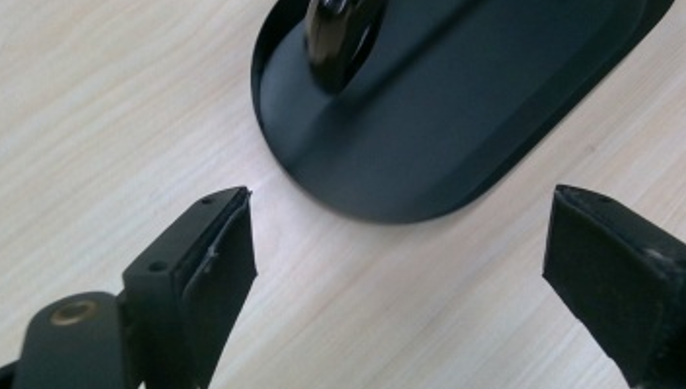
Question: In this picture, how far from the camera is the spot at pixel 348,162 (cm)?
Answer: around 24.4 centimeters

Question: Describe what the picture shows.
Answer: A gripper's two black jaws are open above a pale wood-grain surface, with a black rounded tray holding a shiny dark object partly in view at the top.

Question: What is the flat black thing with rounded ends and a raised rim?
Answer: It is a shallow tray.

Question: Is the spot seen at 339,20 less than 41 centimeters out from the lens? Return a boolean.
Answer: true

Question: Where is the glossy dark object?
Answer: On the black tray

